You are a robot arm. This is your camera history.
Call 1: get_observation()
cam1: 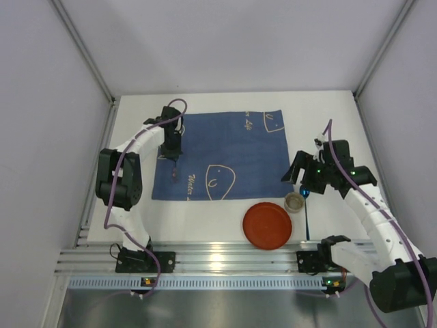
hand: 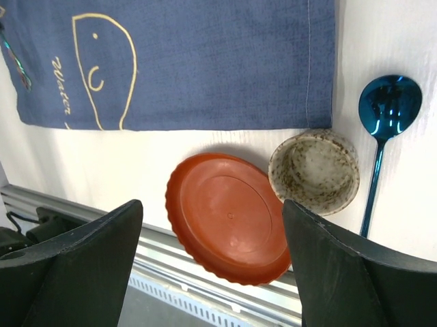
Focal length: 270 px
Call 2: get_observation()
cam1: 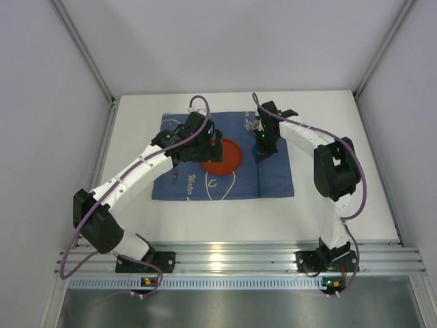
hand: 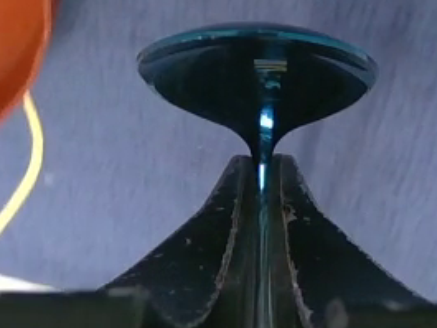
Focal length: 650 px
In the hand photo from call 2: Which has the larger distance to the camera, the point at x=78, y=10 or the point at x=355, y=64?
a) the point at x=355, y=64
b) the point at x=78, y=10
b) the point at x=78, y=10
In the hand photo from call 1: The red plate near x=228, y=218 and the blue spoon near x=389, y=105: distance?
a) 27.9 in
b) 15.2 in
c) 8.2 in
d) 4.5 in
c) 8.2 in
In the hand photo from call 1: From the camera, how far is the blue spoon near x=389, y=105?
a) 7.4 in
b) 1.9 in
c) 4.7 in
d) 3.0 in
a) 7.4 in
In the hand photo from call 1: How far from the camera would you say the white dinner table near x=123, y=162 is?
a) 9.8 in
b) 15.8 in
b) 15.8 in
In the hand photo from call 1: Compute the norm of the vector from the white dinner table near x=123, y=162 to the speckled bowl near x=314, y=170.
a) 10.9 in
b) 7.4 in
a) 10.9 in
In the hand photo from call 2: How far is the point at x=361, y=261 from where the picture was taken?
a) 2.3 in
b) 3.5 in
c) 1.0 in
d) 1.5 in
b) 3.5 in
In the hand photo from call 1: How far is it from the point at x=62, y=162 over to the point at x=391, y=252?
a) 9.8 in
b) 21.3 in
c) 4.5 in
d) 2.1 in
b) 21.3 in
